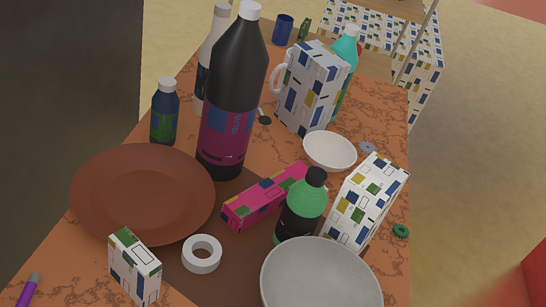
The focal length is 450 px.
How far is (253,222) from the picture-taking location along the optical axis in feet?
2.428

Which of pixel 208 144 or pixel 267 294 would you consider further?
pixel 208 144

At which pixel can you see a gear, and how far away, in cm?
(366, 148), 95.3 cm

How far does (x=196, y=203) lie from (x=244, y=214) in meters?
0.085

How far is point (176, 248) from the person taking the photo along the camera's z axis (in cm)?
67.7

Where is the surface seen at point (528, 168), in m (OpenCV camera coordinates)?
(1.472, 0.086, 2.609)

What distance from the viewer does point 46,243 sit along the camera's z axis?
63.4 centimetres

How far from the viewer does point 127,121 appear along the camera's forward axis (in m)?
1.403

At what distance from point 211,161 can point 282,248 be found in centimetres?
20.3

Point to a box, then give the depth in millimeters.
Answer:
(134,267), 553 millimeters

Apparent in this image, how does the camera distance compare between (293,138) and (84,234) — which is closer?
(84,234)

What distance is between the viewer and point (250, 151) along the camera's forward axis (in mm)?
875

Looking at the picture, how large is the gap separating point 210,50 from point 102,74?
17.11 inches

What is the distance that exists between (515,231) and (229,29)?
204.1 cm

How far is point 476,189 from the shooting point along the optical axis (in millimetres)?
2352

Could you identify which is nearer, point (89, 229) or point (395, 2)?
point (89, 229)

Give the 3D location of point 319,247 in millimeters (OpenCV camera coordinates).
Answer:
(70, 143, 688)

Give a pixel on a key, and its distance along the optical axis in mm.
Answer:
(264, 118), 960 mm

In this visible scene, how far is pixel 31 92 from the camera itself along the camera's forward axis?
0.861 m

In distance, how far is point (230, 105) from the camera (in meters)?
0.687
